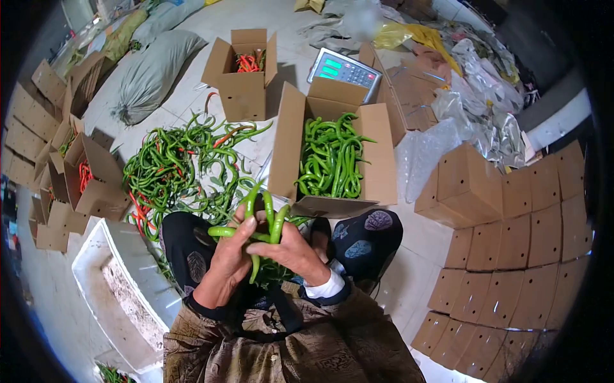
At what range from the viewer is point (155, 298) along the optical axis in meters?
0.474

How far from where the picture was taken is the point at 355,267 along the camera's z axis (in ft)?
1.323

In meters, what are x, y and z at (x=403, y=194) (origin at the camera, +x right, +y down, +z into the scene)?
(0.538, 0.073, 0.928)

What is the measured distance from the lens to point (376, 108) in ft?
1.881

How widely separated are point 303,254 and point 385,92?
1.958 feet

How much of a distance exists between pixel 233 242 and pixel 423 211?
2.961ft

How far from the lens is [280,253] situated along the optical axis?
291mm

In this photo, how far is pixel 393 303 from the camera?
0.776 metres

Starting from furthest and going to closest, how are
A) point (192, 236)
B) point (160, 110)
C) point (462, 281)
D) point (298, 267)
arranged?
point (160, 110), point (462, 281), point (192, 236), point (298, 267)

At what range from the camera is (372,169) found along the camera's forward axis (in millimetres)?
529

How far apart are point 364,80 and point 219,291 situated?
2.388 feet

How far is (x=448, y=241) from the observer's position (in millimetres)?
891

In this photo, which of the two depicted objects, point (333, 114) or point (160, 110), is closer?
point (333, 114)

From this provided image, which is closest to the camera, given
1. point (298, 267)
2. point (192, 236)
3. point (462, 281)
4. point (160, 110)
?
point (298, 267)

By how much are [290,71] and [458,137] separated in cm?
104.8

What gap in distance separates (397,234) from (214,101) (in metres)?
1.028

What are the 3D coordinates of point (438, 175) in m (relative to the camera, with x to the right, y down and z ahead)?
(0.650, -0.026, 0.760)

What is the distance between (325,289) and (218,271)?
0.594 feet

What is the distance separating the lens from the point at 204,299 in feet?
0.856

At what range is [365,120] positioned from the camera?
0.587 m

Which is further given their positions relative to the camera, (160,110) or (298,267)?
(160,110)

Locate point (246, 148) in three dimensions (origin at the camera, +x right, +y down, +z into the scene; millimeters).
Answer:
(-244, -146, 873)
